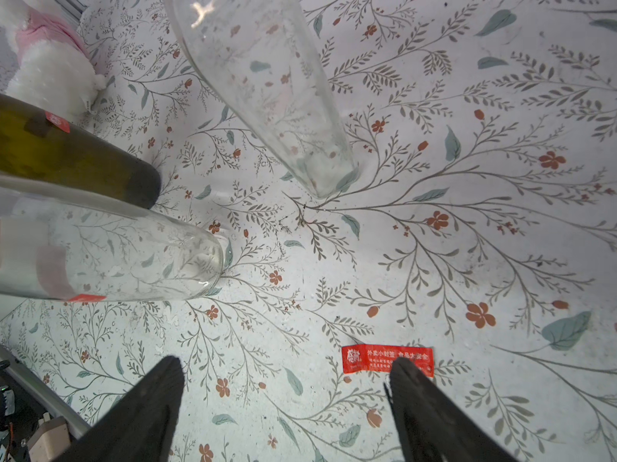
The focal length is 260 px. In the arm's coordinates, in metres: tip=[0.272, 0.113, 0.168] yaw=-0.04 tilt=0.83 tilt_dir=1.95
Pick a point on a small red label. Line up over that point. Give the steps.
Small red label: pixel (57, 122)
Where the gripper would land: (358, 332)
Gap right in the image ~ -0.279 m
Gap up in the image ~ 0.193 m
Image right, in the arm's axes = (cos(yaw), sin(yaw)) = (cos(-0.04), sin(-0.04)) = (0.999, -0.040)
Image up, in the arm's axes = (-sin(yaw), cos(yaw)) = (0.040, 0.999)
Move = gap right * image right + gap up * image up = -0.279 * (0.999, -0.040) + 0.193 * (0.040, 0.999) = (-0.271, 0.204) m
New position = tip + move = (0.272, 0.113) + (-0.271, 0.204) = (0.001, 0.317) m
Length of the move = sqrt((-0.271)**2 + 0.204**2) = 0.339 m
Lined up already (within 0.02 m)? 0.339 >= 0.02, so no
